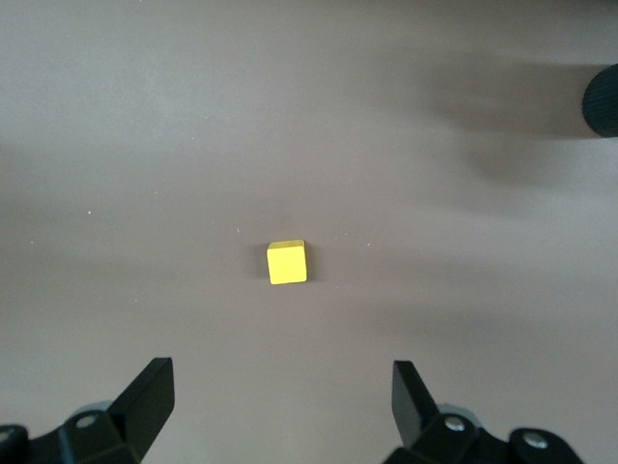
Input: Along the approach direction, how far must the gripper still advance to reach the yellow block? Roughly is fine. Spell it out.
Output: thirty-four centimetres
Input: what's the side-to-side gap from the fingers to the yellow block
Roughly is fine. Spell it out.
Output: two centimetres left
